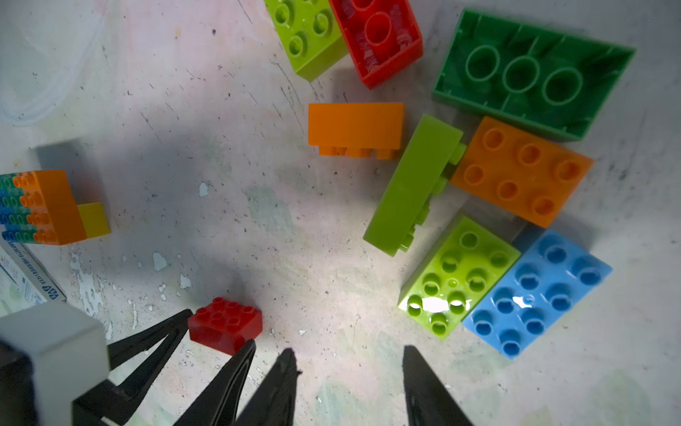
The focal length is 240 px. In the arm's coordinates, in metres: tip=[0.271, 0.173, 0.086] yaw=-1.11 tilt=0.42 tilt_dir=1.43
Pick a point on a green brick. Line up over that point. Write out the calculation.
Green brick: pixel (469, 259)
Where the gripper would land: (383, 273)
Offset right in the picture ≈ 0.048 m
Offset up in the picture ≈ 0.024 m
Picture right, in the arm's axes = (cos(yaw), sin(yaw)) = (cos(-1.11), sin(-1.11)) = (0.445, -0.896)
Picture up, in the arm's axes = (-sin(yaw), cos(yaw)) = (0.896, 0.445)
Move = offset right × picture right + offset up × picture up = 0.048 × (0.445, -0.896) + 0.024 × (0.896, 0.445) = (0.043, -0.032) m
New position = tip + move = (0.271, 0.173) + (0.043, -0.032) = (0.314, 0.141) m
Length of the move = √(0.043² + (-0.032)²) = 0.054 m
Lined up before moving (within 0.02 m)? 0.054 ≥ 0.02, so no
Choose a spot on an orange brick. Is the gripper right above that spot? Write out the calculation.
Orange brick: pixel (521, 172)
Where the gripper would land: (383, 273)
Offset right in the picture ≈ 0.064 m
Offset up in the picture ≈ 0.066 m
Picture right, in the arm's axes = (cos(yaw), sin(yaw)) = (cos(-1.11), sin(-1.11)) = (0.445, -0.896)
Picture up, in the arm's axes = (-sin(yaw), cos(yaw)) = (0.896, 0.445)
Move = offset right × picture right + offset up × picture up = 0.064 × (0.445, -0.896) + 0.066 × (0.896, 0.445) = (0.088, -0.028) m
New position = tip + move = (0.271, 0.173) + (0.088, -0.028) = (0.359, 0.145) m
Length of the move = √(0.088² + (-0.028)²) = 0.092 m
Lined up (within 0.02 m)? 0.092 ≥ 0.02, so no
